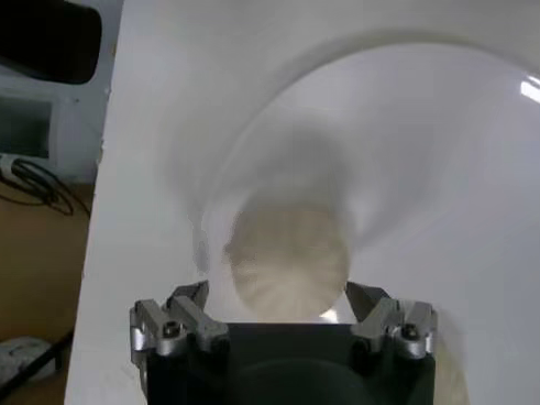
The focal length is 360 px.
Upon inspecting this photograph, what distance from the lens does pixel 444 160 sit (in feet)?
0.874

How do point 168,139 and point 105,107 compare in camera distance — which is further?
point 105,107

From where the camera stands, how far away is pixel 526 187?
0.267 m

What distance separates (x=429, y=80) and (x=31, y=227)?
1032 millimetres

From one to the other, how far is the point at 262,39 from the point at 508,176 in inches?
8.22

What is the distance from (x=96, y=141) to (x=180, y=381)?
752mm

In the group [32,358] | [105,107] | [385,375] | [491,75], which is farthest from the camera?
[32,358]

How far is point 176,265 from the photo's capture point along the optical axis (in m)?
0.265

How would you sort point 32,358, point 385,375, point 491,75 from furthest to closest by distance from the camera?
point 32,358 → point 491,75 → point 385,375

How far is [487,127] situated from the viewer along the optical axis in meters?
0.261

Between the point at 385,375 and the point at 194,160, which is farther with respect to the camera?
the point at 194,160

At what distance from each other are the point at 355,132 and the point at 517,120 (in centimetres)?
11.5

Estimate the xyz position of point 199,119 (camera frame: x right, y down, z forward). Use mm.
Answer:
(-53, -62, 268)

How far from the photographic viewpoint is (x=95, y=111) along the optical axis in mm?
754

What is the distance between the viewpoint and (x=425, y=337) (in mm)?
148

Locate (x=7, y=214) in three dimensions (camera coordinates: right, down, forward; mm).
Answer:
(-705, 31, 941)

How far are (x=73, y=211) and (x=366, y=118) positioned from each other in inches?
35.80

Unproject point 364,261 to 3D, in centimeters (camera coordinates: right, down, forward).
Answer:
(7.0, 4.3, 26.7)

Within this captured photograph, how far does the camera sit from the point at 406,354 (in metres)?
0.146

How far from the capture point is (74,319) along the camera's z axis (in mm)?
947

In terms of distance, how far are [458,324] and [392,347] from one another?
14.6 centimetres

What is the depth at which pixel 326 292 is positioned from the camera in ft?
0.714

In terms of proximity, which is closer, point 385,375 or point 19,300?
point 385,375
